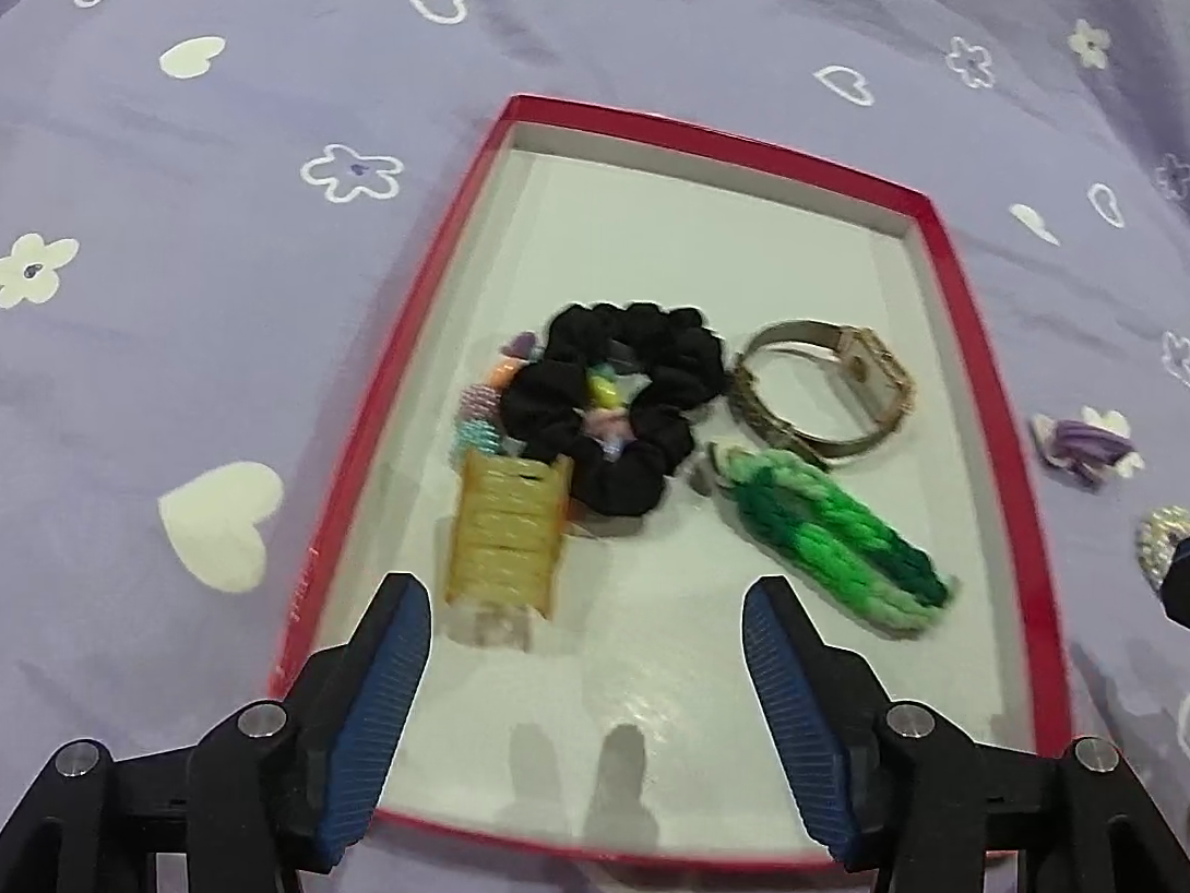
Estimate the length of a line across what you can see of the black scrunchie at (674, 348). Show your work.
True size ≈ 5.3 cm
Edges: (546, 344), (693, 444)
Apparent size = √((693 − 546)² + (444 − 344)²) = 178 px
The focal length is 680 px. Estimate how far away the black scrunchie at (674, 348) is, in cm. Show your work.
Depth = focal length × true size / apparent size = 680 × 5.3 / 178 = 20.2 cm
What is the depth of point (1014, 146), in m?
0.368
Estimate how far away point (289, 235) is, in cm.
22.8
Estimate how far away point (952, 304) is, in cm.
26.0
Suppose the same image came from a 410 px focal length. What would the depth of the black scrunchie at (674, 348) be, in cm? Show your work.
Depth = focal length × true size / apparent size = 410 × 5.3 / 178 = 12.2 cm
